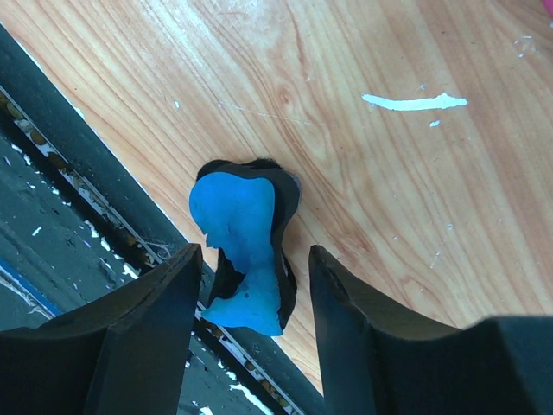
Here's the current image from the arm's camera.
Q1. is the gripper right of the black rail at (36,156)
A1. yes

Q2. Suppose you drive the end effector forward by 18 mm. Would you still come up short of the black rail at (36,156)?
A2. yes

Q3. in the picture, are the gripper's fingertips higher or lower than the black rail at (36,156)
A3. lower

